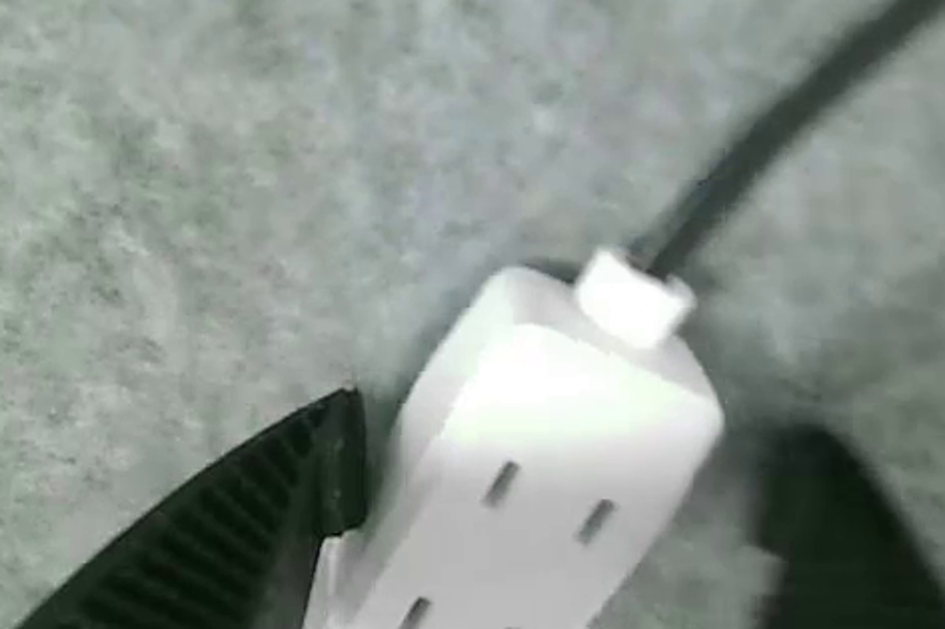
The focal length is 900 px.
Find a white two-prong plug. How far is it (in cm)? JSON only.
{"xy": [558, 426], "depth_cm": 9.3}
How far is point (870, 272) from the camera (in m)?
0.103
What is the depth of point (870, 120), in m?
0.095
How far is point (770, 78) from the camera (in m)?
0.094
